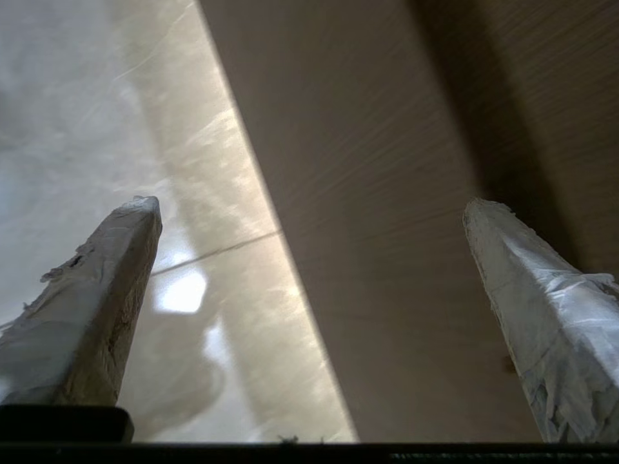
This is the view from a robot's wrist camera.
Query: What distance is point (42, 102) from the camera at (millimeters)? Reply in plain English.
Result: In camera coordinates, point (42, 102) has a depth of 538 millimetres.
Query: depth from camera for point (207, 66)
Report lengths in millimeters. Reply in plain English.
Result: Point (207, 66) has a depth from the camera of 620 millimetres.
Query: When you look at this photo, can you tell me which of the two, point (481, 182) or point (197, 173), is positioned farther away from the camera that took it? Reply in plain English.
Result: Of point (481, 182) and point (197, 173), the one farther from the camera is point (197, 173).
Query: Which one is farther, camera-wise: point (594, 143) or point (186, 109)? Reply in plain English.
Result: Of the pair point (594, 143) and point (186, 109), the one farther out is point (186, 109).
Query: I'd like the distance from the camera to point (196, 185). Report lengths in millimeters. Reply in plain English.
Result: Point (196, 185) appears at a camera distance of 585 millimetres.
